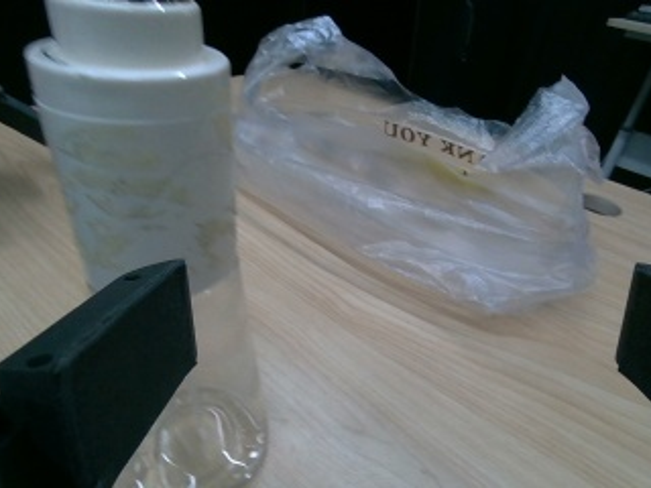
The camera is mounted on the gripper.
- For this image, is the camera closer to point (519, 324) or not, when compared with point (597, 51)? Format: JSON
- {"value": true}
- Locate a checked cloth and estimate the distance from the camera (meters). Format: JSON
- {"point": null, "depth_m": null}
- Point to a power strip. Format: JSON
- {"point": null}
